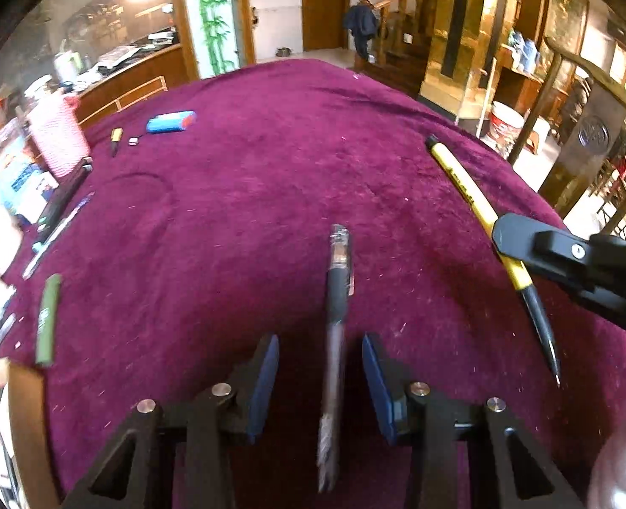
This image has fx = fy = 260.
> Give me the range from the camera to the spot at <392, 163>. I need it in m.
Somewhere near 0.216 m.
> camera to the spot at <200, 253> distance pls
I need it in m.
The depth is 0.164 m.
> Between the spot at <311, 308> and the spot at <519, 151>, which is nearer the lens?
The spot at <311, 308> is in front.
